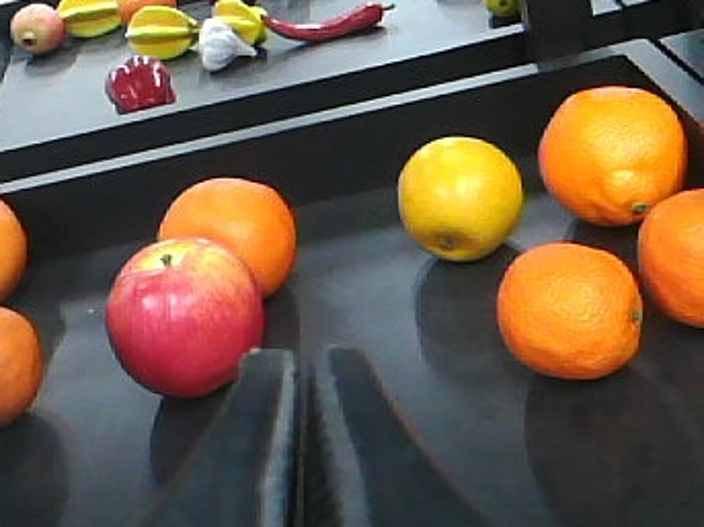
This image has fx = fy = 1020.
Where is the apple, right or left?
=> Left.
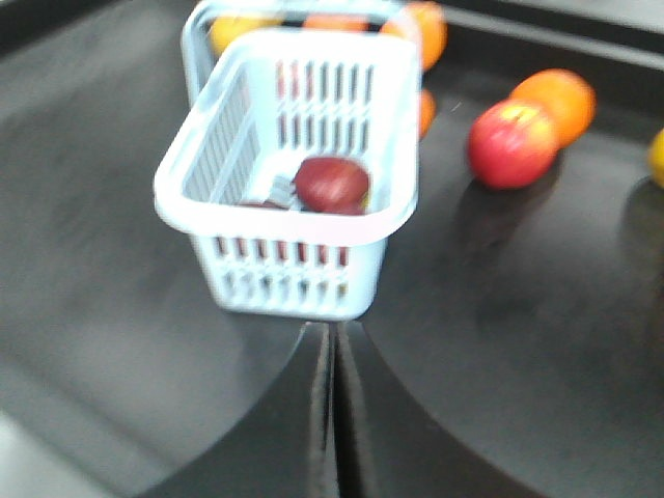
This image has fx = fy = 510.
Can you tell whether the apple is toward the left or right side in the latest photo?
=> Right.
